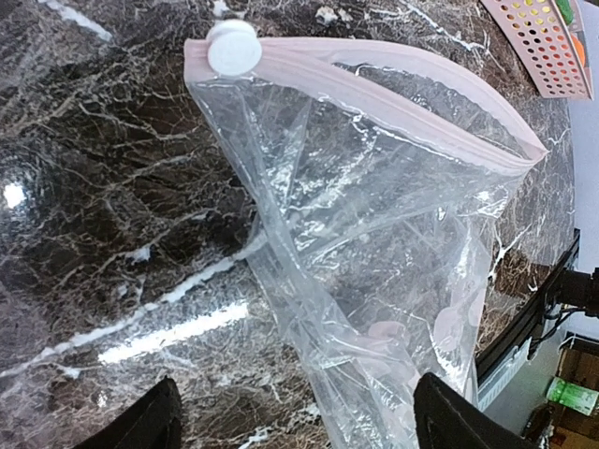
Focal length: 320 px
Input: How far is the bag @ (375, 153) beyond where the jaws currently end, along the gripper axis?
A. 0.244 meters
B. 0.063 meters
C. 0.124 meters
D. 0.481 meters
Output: C
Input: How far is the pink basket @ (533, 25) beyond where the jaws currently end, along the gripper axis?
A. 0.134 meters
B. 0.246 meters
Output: B
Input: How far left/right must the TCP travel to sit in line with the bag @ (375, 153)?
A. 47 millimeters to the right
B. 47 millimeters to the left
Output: A
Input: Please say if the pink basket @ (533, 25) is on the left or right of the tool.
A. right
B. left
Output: A
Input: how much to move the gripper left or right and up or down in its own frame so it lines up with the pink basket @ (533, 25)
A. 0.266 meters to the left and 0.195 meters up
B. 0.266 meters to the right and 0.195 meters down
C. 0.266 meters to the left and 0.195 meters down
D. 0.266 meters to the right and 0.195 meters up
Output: D
